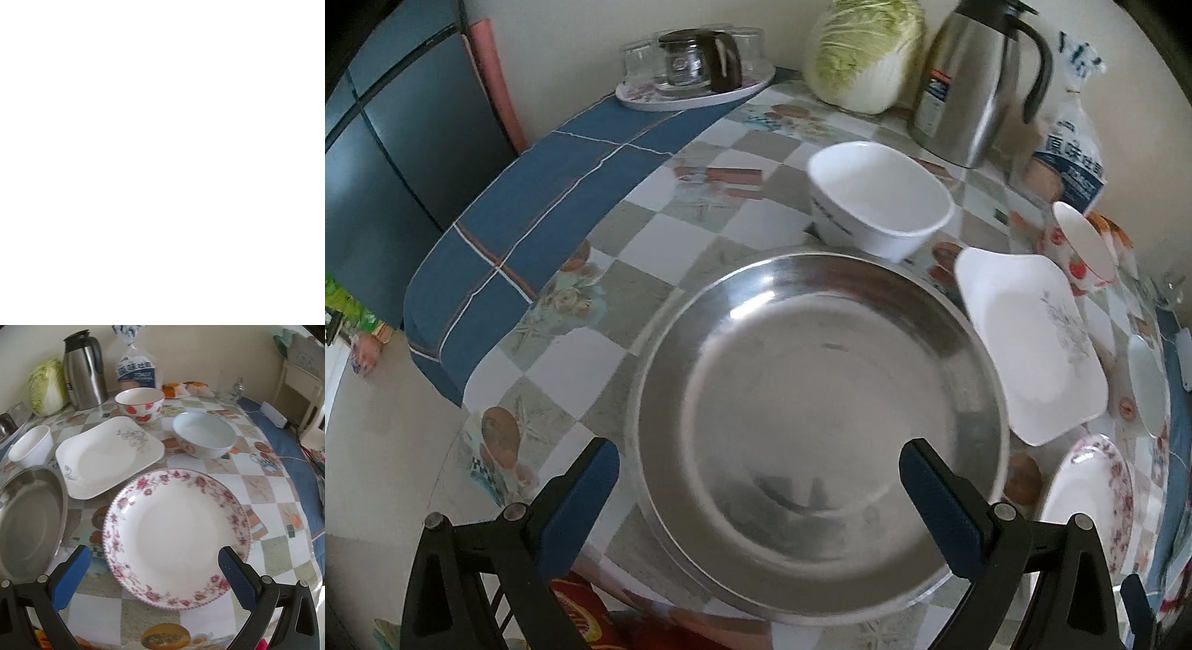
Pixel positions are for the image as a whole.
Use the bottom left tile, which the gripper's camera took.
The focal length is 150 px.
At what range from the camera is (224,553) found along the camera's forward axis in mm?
92

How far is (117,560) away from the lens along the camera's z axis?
0.15 metres

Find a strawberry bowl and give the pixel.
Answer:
(139, 404)

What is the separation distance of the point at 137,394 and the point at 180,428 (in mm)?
179

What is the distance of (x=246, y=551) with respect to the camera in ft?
0.51

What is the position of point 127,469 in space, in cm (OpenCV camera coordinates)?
(-5.6, -3.0, 24.4)

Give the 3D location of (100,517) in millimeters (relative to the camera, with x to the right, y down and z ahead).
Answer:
(-88, 42, 202)

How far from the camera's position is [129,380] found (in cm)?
36.3

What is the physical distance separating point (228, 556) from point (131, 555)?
12.1cm

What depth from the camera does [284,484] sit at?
25.5 cm

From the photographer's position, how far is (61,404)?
390 millimetres

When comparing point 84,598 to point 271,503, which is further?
point 271,503

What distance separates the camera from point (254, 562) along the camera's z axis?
171 millimetres

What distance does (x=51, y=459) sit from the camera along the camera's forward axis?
0.896ft

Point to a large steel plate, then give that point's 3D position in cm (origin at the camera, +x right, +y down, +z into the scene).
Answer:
(25, 520), at (-24.2, 5.2, 18.7)

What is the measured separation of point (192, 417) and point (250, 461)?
5.84 inches

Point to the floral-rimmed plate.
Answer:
(175, 535)

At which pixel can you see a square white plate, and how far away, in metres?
[108, 455], 0.266 metres

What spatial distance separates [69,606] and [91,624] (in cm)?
3.8

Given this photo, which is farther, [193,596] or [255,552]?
[255,552]

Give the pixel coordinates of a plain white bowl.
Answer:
(32, 445)

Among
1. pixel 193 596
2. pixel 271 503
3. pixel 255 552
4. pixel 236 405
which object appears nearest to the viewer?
pixel 193 596

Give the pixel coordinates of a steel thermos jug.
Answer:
(84, 367)
